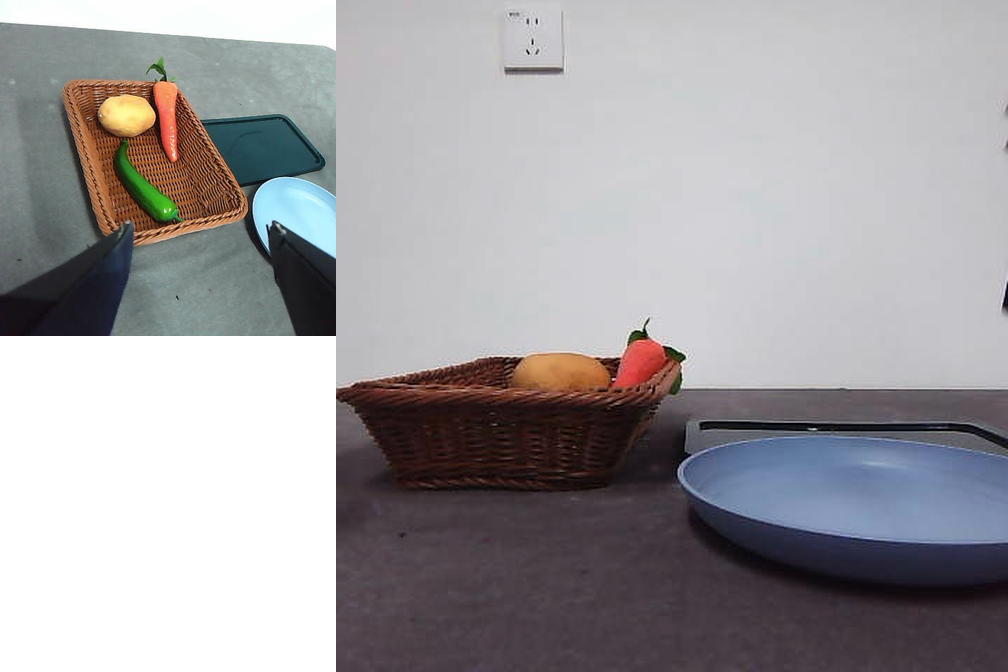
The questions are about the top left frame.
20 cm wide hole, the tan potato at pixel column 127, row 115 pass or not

yes

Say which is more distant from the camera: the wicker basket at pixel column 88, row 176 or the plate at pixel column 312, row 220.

the plate

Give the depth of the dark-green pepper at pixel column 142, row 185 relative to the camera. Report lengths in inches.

16.3 in

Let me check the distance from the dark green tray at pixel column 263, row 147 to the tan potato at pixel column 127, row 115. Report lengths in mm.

277 mm

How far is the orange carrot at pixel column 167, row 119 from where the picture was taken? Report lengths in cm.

50.5 cm

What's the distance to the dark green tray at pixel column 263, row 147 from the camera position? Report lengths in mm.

617 mm

